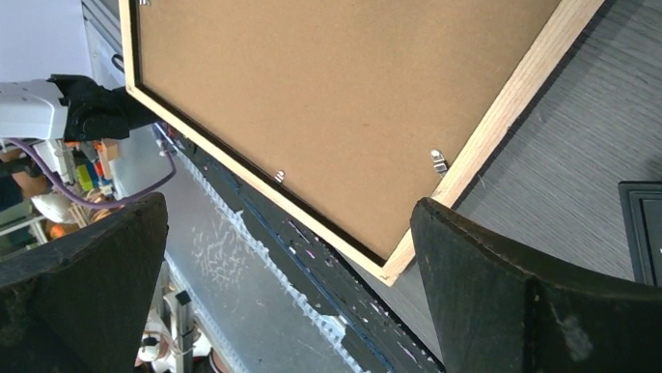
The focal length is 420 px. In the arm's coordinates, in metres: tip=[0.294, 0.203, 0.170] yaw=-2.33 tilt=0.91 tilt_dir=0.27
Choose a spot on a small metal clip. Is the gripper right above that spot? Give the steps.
Small metal clip: pixel (439, 162)
Where the gripper would land: (481, 109)
Gap right in the image ≈ -0.021 m
Gap up in the image ≈ -0.043 m
Image right, in the arm's axes = (cos(yaw), sin(yaw)) = (cos(-2.33), sin(-2.33)) = (-0.688, -0.725)
Image up, in the arm's axes = (-sin(yaw), cos(yaw)) = (0.725, -0.688)
Move = gap right · image right + gap up · image up = -0.021 · (-0.688, -0.725) + (-0.043) · (0.725, -0.688) = (-0.017, 0.045) m
Target = tip + move = (0.294, 0.203) + (-0.017, 0.045) = (0.277, 0.248) m
Length of the move = √((-0.017)² + 0.045²) = 0.048 m
Lined up (within 0.02 m)? 0.048 ≥ 0.02, so no
